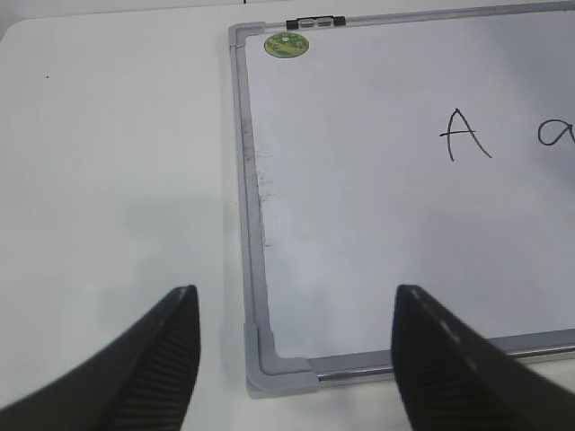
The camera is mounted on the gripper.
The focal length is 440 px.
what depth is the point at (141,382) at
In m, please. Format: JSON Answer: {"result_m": 0.079}
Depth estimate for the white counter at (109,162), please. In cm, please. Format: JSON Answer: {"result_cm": 42.5}
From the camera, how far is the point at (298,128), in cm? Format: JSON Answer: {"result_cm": 44.2}
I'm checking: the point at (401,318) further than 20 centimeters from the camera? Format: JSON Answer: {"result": false}
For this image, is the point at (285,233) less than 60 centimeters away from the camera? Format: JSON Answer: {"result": true}
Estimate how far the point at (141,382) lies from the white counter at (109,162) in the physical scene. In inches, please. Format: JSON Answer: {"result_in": 15.0}
